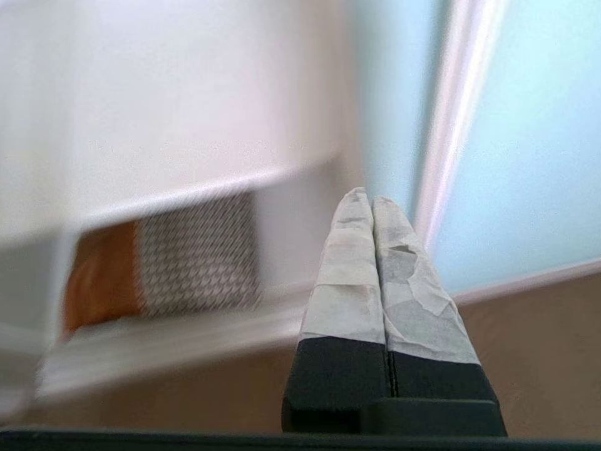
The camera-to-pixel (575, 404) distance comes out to 0.77m.
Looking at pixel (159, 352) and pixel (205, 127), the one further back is pixel (159, 352).
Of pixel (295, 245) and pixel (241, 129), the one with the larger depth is pixel (295, 245).
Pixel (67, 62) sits 0.65m from the camera.
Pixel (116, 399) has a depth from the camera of 0.94m.
